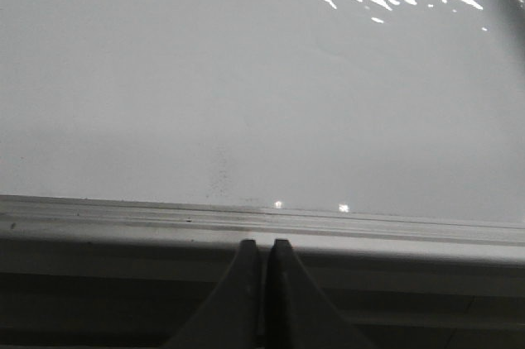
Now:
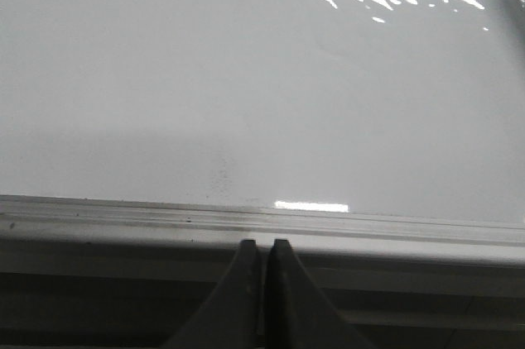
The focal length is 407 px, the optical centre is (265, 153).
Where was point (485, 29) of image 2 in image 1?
[484, 29]
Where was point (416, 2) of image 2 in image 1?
[415, 3]
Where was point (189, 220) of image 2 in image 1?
[189, 220]
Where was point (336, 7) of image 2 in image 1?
[335, 8]
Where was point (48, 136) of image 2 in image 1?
[48, 136]
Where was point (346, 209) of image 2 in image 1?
[346, 209]
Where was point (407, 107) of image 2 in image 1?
[407, 106]
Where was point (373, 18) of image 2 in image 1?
[372, 18]
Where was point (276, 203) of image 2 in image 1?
[276, 203]
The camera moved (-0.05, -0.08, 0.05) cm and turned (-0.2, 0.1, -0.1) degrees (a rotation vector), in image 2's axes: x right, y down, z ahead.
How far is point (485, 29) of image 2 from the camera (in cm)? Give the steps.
In image 1: (484, 29)
Lens distortion: small
Without the rotation = (484, 29) rotated by (0.2, -0.1, 0.1) degrees = (484, 28)
Parallax in x = 484 − 485 = -1 px, too small to triangulate
Depth ≈ 21.2 cm
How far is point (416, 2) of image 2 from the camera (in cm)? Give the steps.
In image 1: (415, 3)
Lens distortion: small
Without the rotation = (415, 3) rotated by (0.2, -0.1, 0.1) degrees = (415, 2)
Parallax in x = 415 − 416 = -1 px, too small to triangulate
Depth ≈ 21.2 cm
